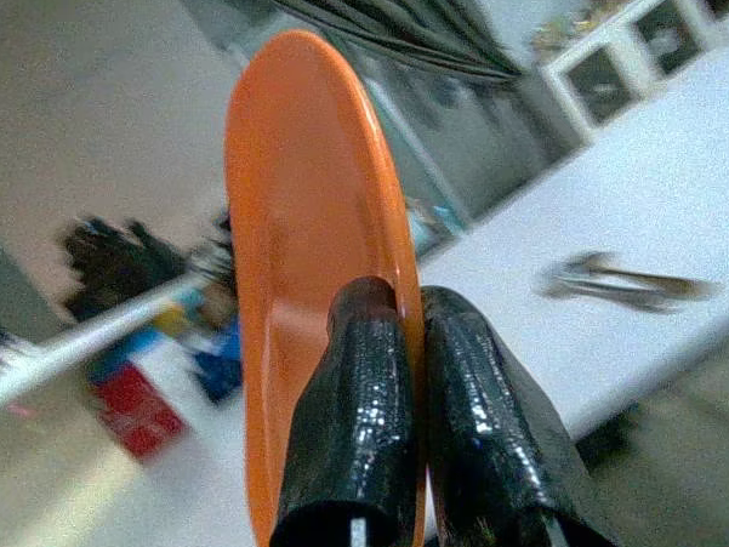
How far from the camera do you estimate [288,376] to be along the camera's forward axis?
18.8 centimetres

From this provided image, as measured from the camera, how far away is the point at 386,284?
0.087m

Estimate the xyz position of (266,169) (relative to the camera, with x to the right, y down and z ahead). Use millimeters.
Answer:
(-36, -38, 180)

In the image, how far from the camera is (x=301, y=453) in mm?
64

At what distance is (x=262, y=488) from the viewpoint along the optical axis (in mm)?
196

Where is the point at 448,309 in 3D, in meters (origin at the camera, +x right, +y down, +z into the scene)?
(0.013, 0.006, 0.079)

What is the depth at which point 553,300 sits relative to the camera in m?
0.557

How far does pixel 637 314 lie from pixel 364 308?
0.439m

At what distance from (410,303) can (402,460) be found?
27 millimetres

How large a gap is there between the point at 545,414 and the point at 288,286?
0.132 metres

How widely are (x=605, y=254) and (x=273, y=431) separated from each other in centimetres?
51.1

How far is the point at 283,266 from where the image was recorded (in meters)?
0.187

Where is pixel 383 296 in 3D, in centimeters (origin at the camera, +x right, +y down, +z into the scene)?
(0.3, 0.4, 8.3)

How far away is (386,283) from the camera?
8.8 cm

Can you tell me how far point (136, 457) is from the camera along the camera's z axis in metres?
0.950

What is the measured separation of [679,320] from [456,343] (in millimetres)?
410

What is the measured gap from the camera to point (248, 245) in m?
0.207
